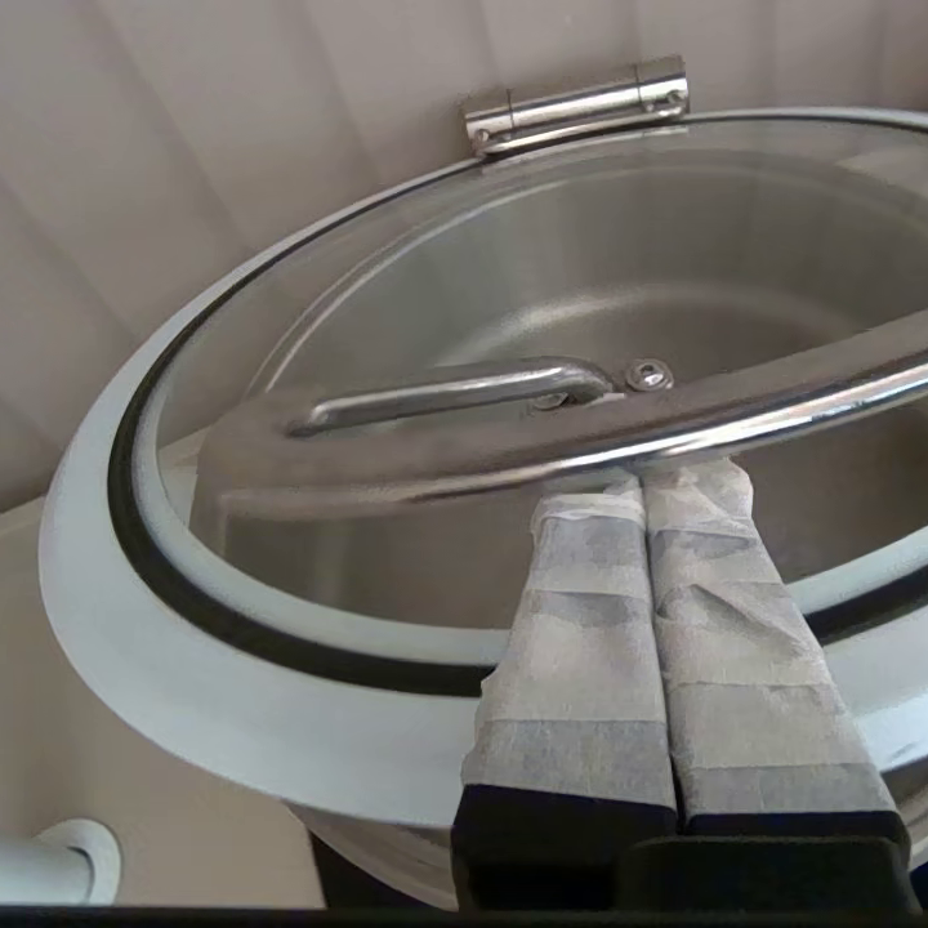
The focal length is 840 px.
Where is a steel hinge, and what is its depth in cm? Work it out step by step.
Pixel: (518, 120)
Edge pixels: (465, 129), (687, 84)
Apparent span = sqrt((687 - 465)**2 + (129 - 84)**2) = 227 px
Actual span ~ 11.2 cm
Distance from the camera = focal length * actual span / apparent span = 840 * 11.2 / 227 = 41.4 cm
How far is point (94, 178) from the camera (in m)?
0.387
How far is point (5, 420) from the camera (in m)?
0.446
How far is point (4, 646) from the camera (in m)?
0.434
